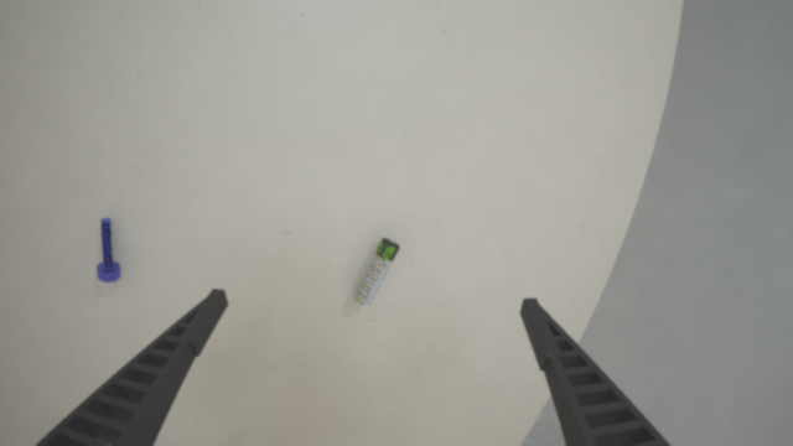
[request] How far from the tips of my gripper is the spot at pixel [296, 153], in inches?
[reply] That's about 5.6 in.
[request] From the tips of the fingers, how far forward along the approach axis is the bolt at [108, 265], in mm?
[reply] About 76 mm.
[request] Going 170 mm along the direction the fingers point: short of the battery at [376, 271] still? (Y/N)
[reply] N
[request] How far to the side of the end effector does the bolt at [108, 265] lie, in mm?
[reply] It's 197 mm to the left.
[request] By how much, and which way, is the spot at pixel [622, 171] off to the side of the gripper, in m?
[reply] From here, 0.208 m to the right.
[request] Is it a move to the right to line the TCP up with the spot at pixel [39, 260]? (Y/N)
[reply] N
